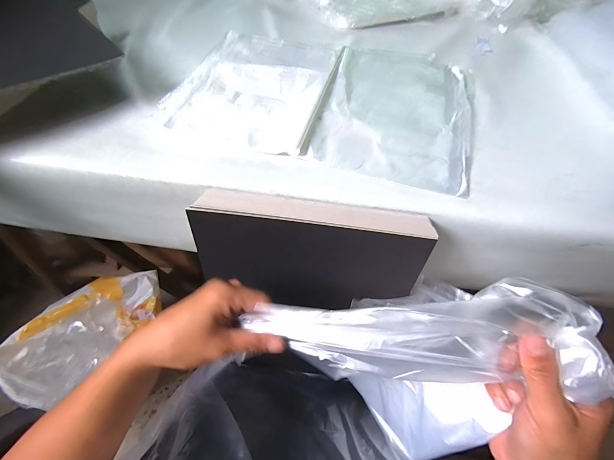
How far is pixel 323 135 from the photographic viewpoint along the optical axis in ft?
1.197

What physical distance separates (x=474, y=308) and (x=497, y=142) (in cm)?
27.8

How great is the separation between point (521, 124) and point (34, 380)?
103.6cm

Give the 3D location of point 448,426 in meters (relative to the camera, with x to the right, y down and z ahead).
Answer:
(0.126, 0.174, 0.244)

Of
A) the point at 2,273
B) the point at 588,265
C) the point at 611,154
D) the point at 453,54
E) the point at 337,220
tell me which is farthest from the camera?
the point at 2,273

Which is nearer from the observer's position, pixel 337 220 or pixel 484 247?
pixel 337 220

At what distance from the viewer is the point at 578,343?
0.594 ft

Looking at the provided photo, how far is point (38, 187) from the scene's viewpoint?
0.363 metres

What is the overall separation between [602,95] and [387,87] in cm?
33.1

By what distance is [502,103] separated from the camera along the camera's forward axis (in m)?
0.443

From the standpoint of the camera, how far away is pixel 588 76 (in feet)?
1.506

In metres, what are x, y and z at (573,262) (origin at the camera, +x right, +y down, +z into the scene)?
(0.318, 0.039, 0.330)

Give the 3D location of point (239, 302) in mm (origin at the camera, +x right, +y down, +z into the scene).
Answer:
(-60, 64, 245)

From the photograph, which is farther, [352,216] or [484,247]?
[484,247]

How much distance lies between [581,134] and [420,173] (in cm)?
28.6

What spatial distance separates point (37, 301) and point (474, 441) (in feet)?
4.566

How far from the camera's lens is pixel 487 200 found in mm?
312

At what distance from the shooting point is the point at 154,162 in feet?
1.111

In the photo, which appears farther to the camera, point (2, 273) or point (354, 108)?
point (2, 273)

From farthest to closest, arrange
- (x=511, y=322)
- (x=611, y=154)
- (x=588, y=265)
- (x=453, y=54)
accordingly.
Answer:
(x=453, y=54)
(x=611, y=154)
(x=588, y=265)
(x=511, y=322)

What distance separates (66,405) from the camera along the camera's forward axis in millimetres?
246

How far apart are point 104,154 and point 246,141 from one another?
17.4 centimetres

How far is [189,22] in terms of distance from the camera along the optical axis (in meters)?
0.590
